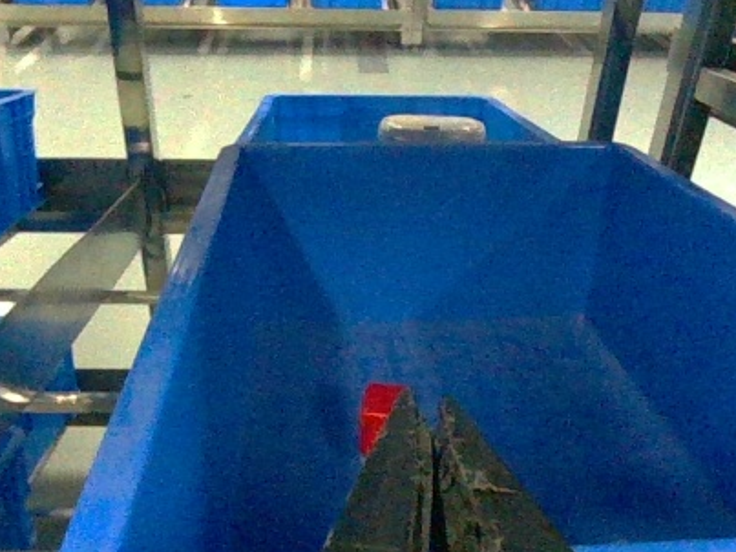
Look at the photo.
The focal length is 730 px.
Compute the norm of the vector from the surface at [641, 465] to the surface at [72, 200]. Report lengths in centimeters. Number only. 85.5
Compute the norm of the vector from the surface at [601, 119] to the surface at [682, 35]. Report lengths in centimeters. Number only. 14.8
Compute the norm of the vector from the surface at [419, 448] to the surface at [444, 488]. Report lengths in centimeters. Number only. 0.6
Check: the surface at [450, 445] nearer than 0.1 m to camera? yep
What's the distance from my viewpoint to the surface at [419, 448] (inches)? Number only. 3.3
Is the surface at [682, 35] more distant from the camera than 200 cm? nope
